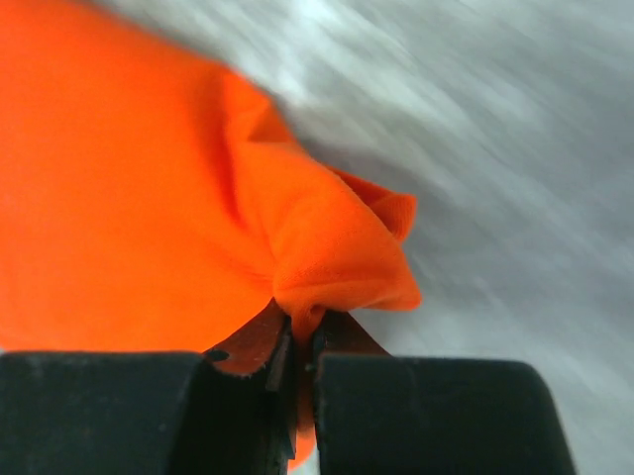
distance camera the spot at (416, 292)
(in centimeters)
14.0 centimeters
Give the depth of the spot at (63, 24) relative to the camera. (in centimeters)
13.6 centimeters
Give an estimate of the distance between the spot at (369, 324) and the spot at (312, 248). (in centimeters)
8.4 centimeters
How far away from the viewer does the spot at (568, 166) sit (centimeters)?
12.8 centimeters
Depth reading at the spot at (353, 211) (centimeters)?
11.4 centimeters
how about the spot at (312, 248), is it farther than 8.8 centimeters from the camera
True or false?
True
